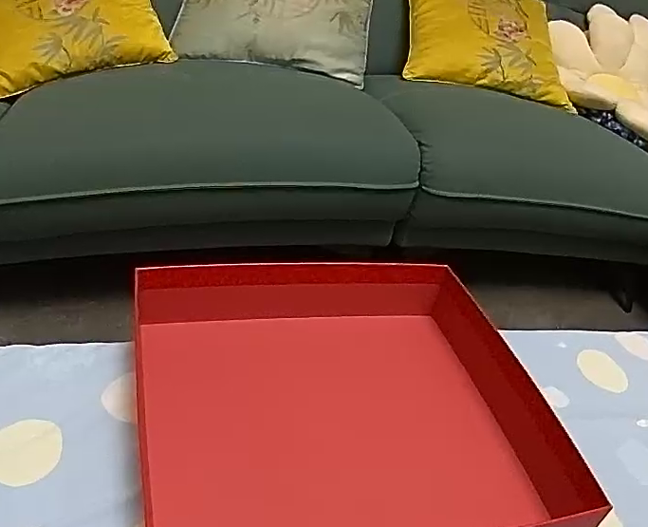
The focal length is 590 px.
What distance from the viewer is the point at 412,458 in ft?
1.127

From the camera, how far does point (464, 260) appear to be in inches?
55.55

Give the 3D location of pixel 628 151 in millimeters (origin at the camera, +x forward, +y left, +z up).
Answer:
(1185, -672, 289)

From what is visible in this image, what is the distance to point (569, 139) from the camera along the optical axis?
112.5 centimetres

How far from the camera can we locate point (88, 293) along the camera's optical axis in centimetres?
108.8

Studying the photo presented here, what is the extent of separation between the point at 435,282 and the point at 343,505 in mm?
213

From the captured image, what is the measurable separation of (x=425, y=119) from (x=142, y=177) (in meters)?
0.518

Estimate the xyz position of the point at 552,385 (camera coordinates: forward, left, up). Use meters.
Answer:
(0.430, -0.180, -0.087)

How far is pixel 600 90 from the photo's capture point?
4.368 ft

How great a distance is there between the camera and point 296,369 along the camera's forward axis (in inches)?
15.62

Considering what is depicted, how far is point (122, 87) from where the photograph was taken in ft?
3.197

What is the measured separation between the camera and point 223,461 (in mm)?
319

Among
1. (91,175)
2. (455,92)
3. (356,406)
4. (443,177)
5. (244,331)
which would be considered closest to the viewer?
(356,406)

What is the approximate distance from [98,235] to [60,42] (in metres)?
0.458

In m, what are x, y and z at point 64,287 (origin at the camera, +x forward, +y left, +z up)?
(1.101, 0.513, -0.028)

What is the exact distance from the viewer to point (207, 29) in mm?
1171

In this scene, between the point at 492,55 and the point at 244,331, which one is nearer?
the point at 244,331

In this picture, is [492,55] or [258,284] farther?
[492,55]

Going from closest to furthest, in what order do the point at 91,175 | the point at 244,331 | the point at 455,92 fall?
the point at 244,331 → the point at 91,175 → the point at 455,92

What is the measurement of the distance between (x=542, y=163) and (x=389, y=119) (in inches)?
11.50

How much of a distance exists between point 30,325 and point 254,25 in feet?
2.449

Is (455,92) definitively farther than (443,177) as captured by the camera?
Yes

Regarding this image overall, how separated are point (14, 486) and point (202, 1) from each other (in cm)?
113.6
